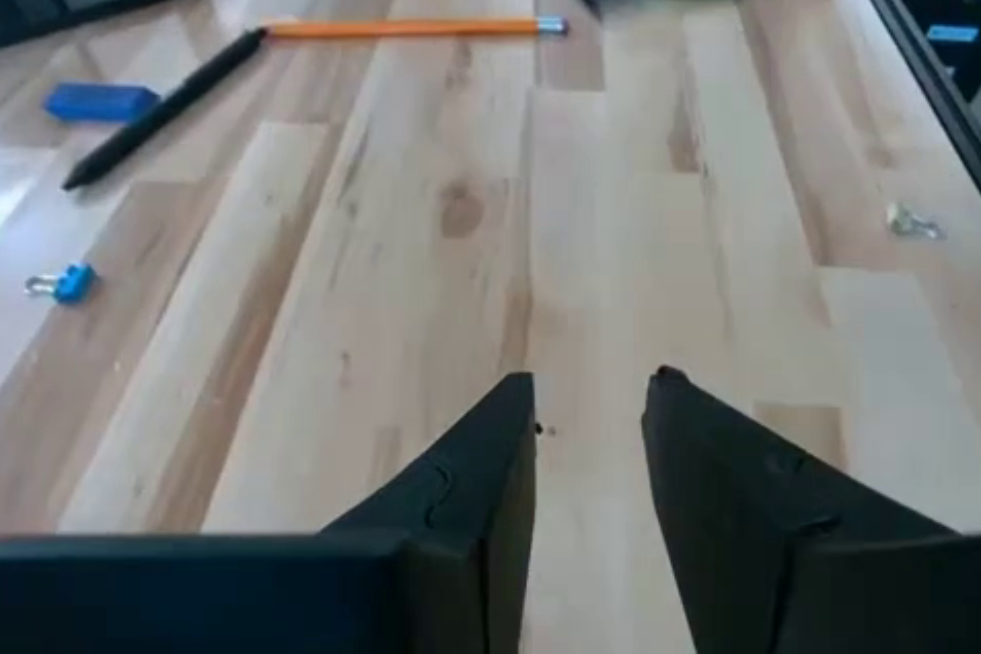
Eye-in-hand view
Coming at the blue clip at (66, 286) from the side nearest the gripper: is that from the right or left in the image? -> right
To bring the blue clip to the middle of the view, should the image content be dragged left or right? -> right
